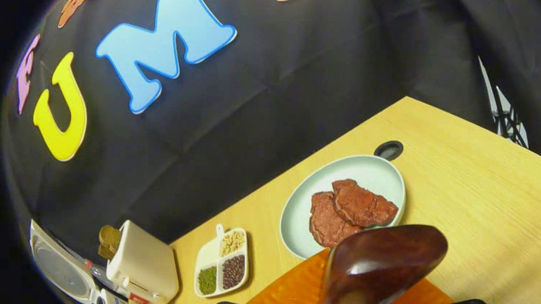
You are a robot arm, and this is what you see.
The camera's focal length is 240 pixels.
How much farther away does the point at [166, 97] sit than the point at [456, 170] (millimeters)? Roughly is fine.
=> The distance from the camera to the point at [166, 97] exceeds that to the point at [456, 170] by 311 mm.
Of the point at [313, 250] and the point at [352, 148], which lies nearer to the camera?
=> Of the point at [313, 250] and the point at [352, 148], nearest the camera position is the point at [313, 250].
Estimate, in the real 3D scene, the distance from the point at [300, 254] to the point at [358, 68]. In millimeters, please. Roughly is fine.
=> The distance separating the point at [300, 254] and the point at [358, 68] is roughly 481 mm.
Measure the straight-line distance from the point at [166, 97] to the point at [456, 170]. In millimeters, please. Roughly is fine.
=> Taking depth into account, the point at [166, 97] and the point at [456, 170] are 625 mm apart.
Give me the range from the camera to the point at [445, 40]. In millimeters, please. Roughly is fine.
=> By my estimate, the point at [445, 40] is 406 mm from the camera.
